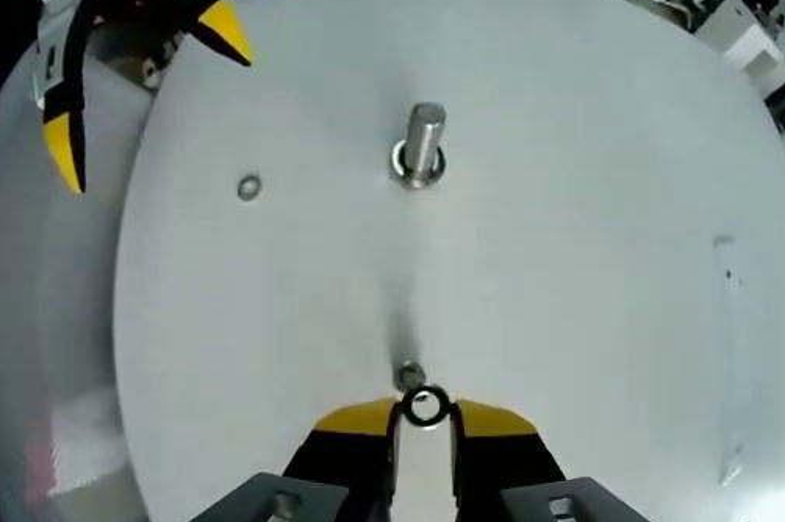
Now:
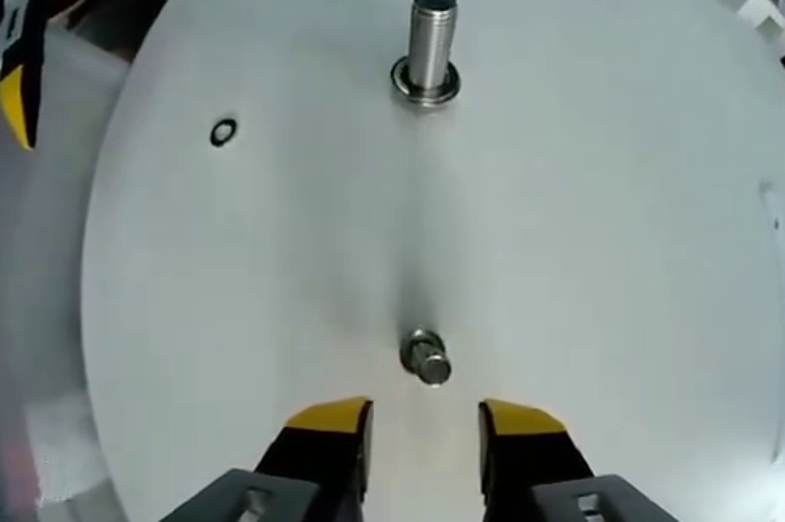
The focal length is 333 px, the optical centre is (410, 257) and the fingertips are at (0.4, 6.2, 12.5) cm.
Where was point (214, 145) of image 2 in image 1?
[240, 199]
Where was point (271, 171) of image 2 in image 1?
[290, 229]
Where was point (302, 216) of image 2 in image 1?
[316, 269]
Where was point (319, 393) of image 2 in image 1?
[328, 403]
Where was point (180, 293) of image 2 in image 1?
[211, 321]
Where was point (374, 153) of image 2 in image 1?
[374, 223]
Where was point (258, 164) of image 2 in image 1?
[277, 220]
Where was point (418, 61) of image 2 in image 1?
[412, 149]
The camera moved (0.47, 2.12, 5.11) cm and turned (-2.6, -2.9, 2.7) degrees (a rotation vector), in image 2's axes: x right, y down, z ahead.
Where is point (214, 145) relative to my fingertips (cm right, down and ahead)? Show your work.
Same point in image 1: (240, 199)
Lens distortion: too large to triangulate
Depth ≈ 16.3 cm
Right of the camera ≈ -11.5 cm
Down from the camera ≈ -6.6 cm
From the fingertips = (right, down, depth) - fingertips = (-11.5, -6.6, 16.3) - (0.4, 6.2, 12.5) = (-11.9, -12.8, 3.8) cm
Between the fingers? no
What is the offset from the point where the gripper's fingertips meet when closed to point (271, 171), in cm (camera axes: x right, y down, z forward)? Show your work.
Same point in image 1: (290, 229)
Lens distortion: too large to triangulate
Depth ≈ 16.0 cm
Right of the camera ≈ -7.3 cm
Down from the camera ≈ -4.5 cm
From the fingertips = (right, down, depth) - fingertips = (-7.3, -4.5, 16.0) - (0.4, 6.2, 12.5) = (-7.7, -10.7, 3.5) cm
Between the fingers? no
